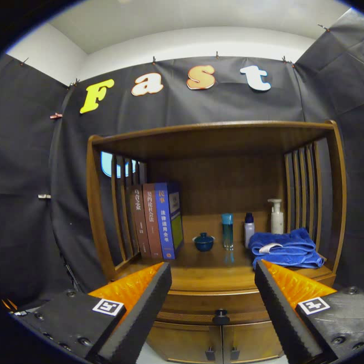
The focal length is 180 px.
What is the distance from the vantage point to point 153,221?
53.6cm

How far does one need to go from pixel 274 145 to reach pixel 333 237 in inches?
13.40

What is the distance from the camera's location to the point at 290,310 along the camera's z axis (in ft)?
0.172

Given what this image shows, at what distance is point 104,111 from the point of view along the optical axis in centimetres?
121.8

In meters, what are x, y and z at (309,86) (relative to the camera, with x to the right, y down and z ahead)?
(0.940, -0.888, 0.964)

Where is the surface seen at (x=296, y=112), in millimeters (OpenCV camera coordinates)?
(785, -587, 1019)

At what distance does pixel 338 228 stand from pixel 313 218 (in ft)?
0.435

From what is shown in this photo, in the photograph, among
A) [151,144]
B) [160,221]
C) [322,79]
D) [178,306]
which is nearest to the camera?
[178,306]

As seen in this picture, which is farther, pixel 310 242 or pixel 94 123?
pixel 94 123

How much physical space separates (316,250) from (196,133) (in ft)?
1.435

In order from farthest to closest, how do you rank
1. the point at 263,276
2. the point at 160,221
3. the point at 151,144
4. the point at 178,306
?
the point at 160,221 → the point at 151,144 → the point at 178,306 → the point at 263,276

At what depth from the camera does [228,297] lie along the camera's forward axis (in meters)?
0.290

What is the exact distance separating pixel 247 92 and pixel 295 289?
1.369 metres

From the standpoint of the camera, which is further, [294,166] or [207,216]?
[207,216]

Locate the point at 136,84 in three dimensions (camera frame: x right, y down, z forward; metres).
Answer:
(-0.403, -0.896, 1.231)

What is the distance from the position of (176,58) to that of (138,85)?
1.525ft

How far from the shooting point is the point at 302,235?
0.387m

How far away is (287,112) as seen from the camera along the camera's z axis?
1.030 metres

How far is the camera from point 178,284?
1.150 feet

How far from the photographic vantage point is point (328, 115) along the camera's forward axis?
82.3cm

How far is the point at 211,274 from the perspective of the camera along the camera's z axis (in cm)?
38.3

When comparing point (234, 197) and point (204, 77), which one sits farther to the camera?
point (204, 77)

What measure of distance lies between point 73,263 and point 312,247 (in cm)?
144.6
